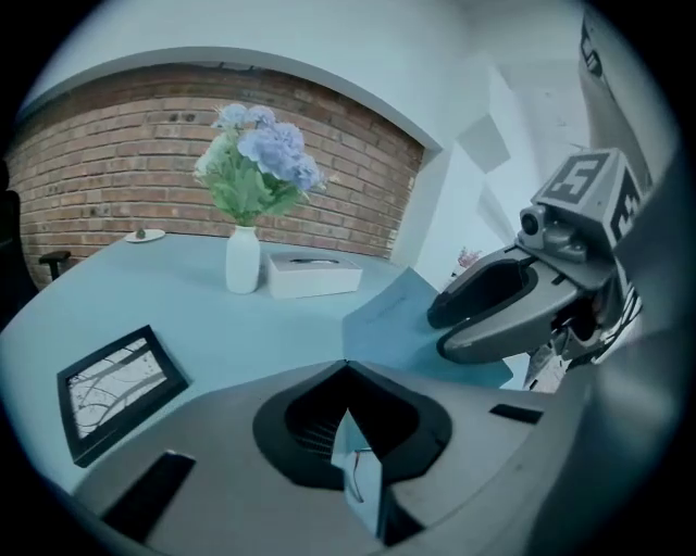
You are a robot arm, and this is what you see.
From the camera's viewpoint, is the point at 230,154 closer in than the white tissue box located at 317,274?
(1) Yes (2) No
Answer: 1
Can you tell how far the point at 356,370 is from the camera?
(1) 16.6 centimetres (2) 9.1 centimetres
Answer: 2
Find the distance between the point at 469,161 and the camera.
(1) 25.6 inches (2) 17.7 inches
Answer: 1
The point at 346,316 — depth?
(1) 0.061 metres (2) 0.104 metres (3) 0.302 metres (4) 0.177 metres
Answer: 3
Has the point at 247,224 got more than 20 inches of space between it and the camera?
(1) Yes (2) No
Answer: 2
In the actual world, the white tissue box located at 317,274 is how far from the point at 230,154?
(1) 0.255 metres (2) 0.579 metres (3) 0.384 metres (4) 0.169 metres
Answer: 1
